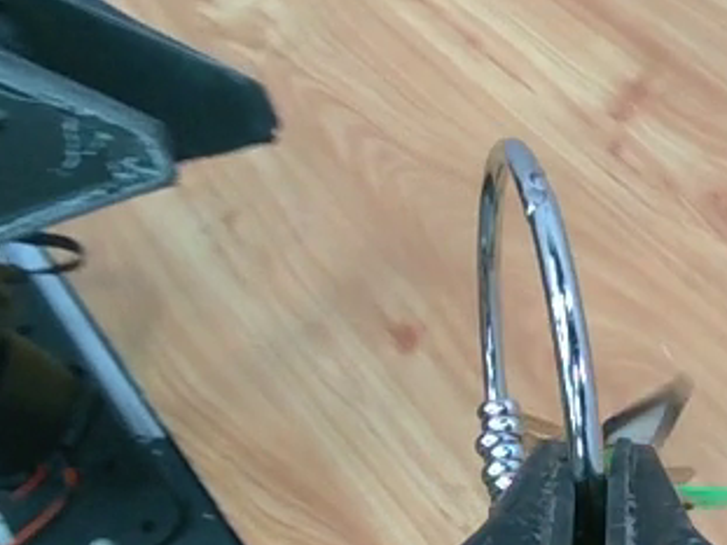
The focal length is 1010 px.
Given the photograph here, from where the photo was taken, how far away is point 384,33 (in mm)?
592

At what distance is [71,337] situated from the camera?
556 millimetres

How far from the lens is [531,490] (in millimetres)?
116

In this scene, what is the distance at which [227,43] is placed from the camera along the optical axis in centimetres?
63.3

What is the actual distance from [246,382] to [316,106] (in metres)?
0.166

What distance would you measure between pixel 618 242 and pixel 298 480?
0.187 m

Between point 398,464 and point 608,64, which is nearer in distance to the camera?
point 398,464

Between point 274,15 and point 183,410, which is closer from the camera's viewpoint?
point 183,410

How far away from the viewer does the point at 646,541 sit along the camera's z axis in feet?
0.313

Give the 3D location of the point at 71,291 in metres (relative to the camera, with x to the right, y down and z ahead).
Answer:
(-0.150, 0.011, 0.580)

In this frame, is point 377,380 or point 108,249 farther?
point 108,249

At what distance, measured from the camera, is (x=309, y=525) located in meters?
0.460

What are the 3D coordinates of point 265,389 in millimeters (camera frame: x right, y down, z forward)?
(-45, 57, 504)

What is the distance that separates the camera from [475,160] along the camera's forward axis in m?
0.525

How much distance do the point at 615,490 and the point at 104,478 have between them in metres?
0.421

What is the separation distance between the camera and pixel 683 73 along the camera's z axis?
1.651ft

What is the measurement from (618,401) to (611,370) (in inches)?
0.60
